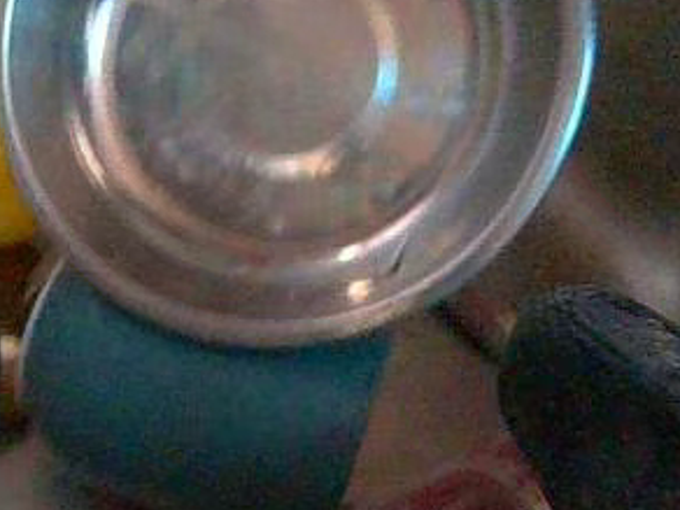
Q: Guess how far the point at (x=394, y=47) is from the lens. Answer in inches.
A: 9.4 inches
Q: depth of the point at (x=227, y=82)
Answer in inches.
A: 9.5 inches
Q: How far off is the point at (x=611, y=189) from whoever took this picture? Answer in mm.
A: 389 millimeters
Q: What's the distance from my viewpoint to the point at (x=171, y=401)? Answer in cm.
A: 23.2 centimeters
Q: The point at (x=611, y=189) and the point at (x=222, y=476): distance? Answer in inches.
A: 8.7 inches
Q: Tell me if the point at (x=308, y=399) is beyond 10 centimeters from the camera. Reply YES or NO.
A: YES
